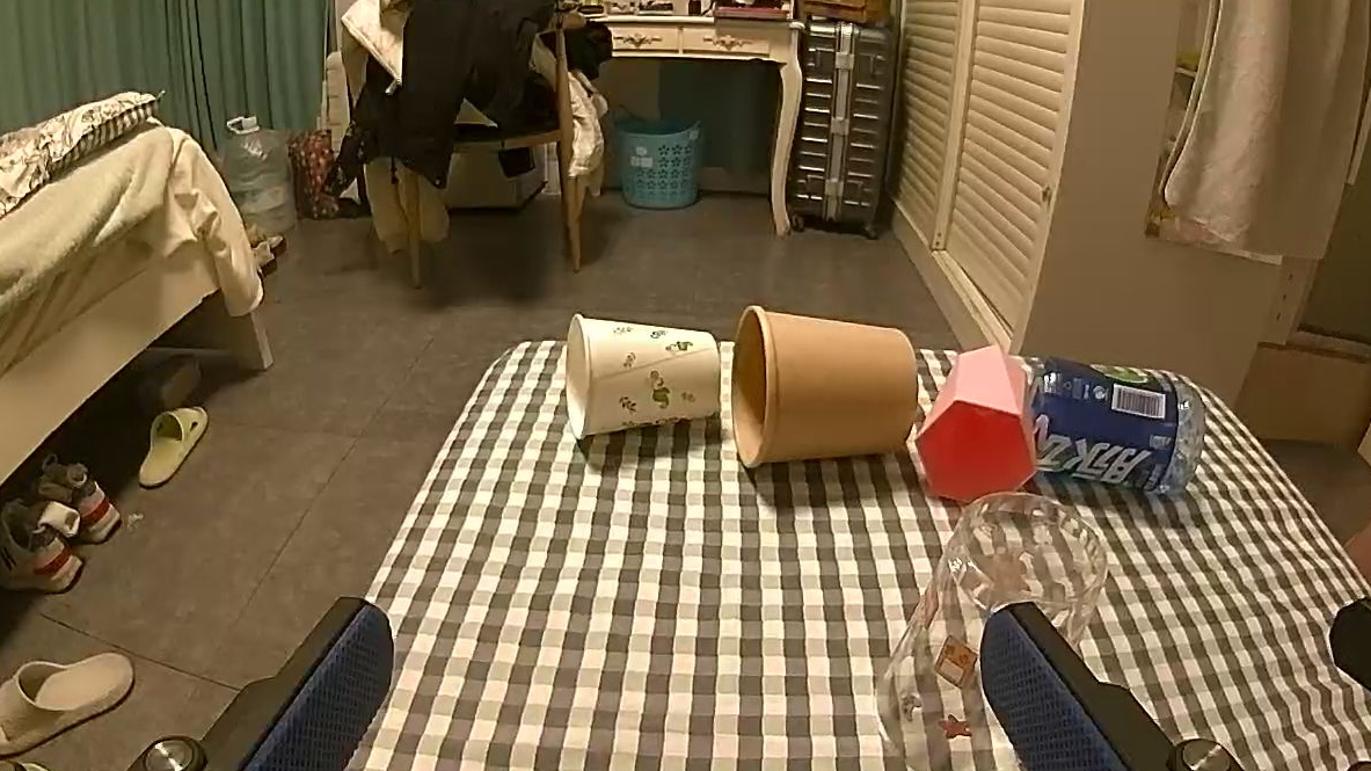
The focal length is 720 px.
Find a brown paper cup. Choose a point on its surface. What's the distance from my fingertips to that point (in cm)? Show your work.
Where the fingertips would meet: at (684, 589), depth ≈ 13.1 cm
Brown paper cup: at (817, 386), depth ≈ 36.7 cm
Forward = object depth - fingertip depth = 36.7 - 13.1 = 23.6 cm
Right of the fingertips ≈ 6.9 cm
Down from the fingertips ≈ -4.3 cm
Distance = √(forward² + right² + down²) = √(23.6² + 6.9² + (-4.3)²) = 25.0 cm
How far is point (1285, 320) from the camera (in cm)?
118.6
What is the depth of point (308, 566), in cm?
100.0
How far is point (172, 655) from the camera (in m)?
0.81
